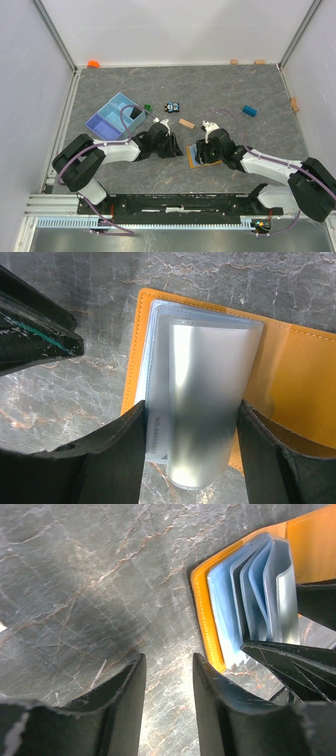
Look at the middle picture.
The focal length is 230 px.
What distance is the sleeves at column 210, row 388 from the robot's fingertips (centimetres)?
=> Approximately 3.5 centimetres.
